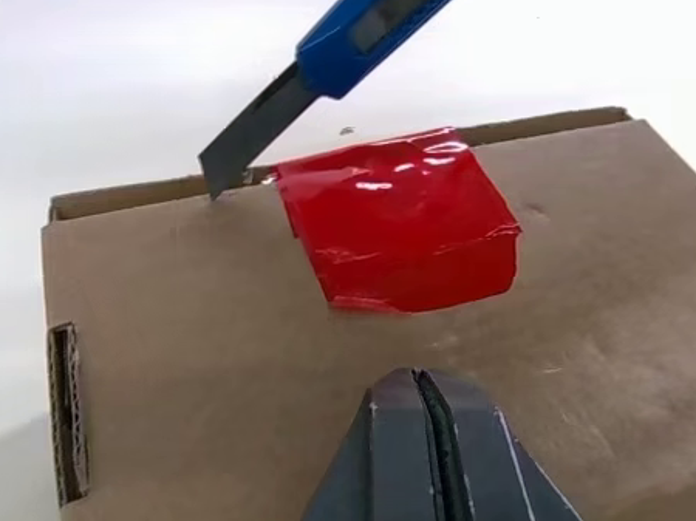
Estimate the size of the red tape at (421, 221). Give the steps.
Actual span ≈ 4.5 cm
Endpoints: (305, 249), (502, 202)
Apparent span = √((502 - 305)² + (249 - 202)²) = 203 px
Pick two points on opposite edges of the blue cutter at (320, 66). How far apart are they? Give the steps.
Actual span ≈ 1.2 cm
Endpoints: (299, 43), (344, 93)
Apparent span = √((344 - 299)² + (93 - 43)²) = 67 px
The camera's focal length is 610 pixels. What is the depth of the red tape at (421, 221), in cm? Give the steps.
Depth = focal length × actual span / apparent span = 610 × 4.5 / 203 = 13.5 cm
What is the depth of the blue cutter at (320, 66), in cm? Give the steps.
Depth = focal length × actual span / apparent span = 610 × 1.2 / 67 = 10.9 cm
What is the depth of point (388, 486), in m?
0.06
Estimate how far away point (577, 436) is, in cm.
10.7
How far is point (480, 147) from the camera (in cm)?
15.1
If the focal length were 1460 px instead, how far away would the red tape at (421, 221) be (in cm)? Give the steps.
Depth = focal length × actual span / apparent span = 1460 × 4.5 / 203 = 32.4 cm
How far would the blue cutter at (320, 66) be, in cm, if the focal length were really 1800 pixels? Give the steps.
Depth = focal length × actual span / apparent span = 1800 × 1.2 / 67 = 32.2 cm
